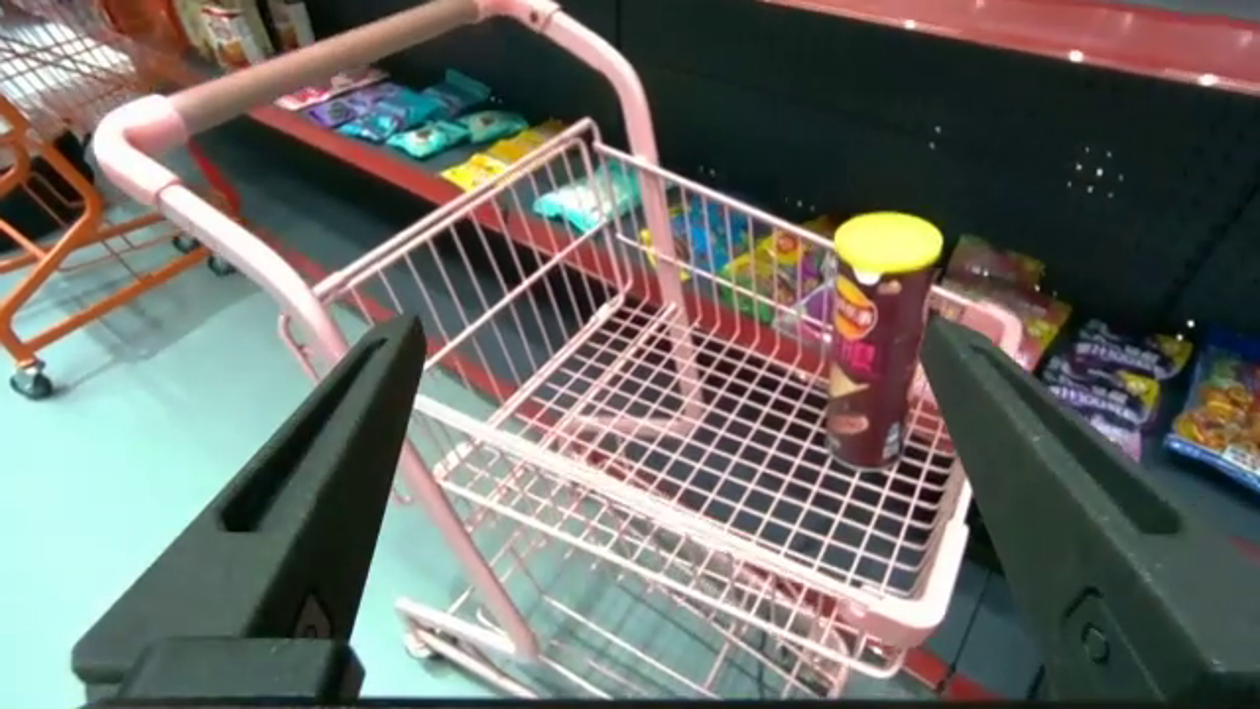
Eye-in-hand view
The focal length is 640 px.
Let's figure out how wide the yellow lid is. A rough figure will do.

7 centimetres

Need depth of the yellow lid from the camera. A rough figure will do.

43 centimetres

